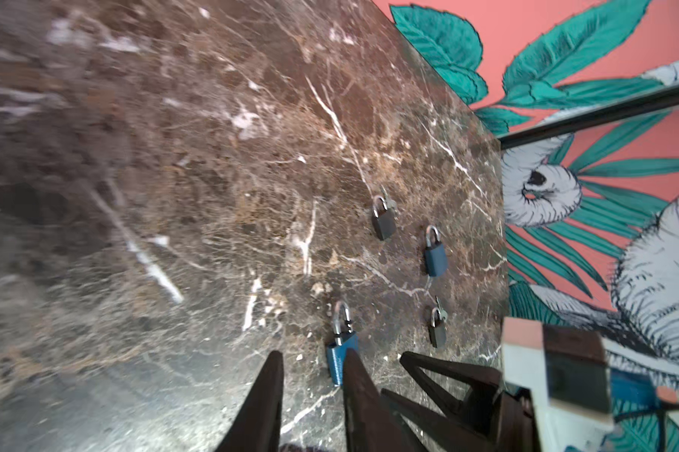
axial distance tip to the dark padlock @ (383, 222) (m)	0.21
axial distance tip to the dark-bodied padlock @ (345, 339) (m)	0.11
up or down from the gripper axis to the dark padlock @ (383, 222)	down
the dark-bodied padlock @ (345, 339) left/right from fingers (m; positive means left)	-0.04
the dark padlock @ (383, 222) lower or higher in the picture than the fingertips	higher
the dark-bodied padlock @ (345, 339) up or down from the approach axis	down
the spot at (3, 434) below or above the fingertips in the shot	below
